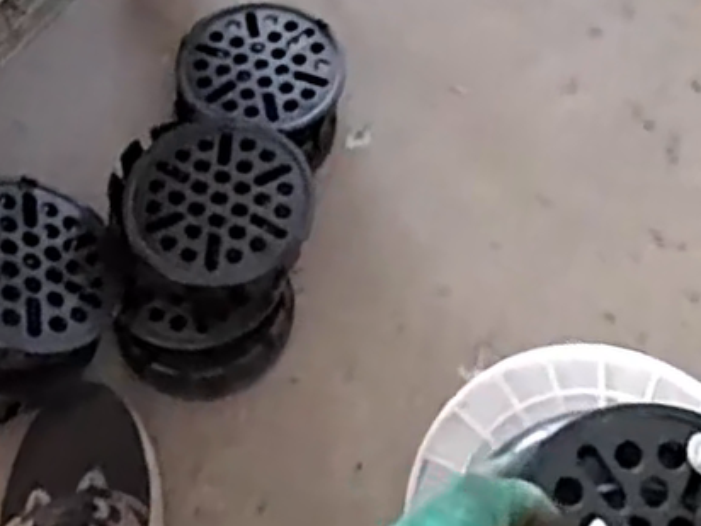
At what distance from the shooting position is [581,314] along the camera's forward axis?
0.818 m

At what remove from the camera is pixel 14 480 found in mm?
705

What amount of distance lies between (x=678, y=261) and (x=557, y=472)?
1.319 ft

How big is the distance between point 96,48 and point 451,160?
317 mm

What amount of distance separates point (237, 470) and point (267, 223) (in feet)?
0.604

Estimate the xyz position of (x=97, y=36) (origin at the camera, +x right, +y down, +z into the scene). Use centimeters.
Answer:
(-21.8, -19.5, 86.9)

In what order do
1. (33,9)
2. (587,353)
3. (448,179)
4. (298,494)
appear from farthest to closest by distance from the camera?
(448,179)
(298,494)
(33,9)
(587,353)

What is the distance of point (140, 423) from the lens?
0.739 m

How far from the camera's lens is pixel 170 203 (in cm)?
72.5

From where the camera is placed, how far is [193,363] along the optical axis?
749 millimetres

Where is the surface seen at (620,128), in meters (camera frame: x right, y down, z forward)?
(0.221, -0.111, 0.856)

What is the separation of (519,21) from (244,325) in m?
0.363

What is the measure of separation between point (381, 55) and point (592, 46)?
179 mm

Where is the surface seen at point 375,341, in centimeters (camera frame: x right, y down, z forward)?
(1.8, 5.9, 80.8)

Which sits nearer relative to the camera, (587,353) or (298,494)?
(587,353)

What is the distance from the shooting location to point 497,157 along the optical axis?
852 mm

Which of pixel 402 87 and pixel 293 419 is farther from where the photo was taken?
pixel 402 87

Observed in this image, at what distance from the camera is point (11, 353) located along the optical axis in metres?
0.659

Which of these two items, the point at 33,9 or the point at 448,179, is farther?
the point at 448,179

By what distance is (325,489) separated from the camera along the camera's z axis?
764 millimetres

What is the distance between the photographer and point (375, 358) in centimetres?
80.3

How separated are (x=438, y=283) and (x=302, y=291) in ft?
0.357

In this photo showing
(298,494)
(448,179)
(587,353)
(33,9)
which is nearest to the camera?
(587,353)
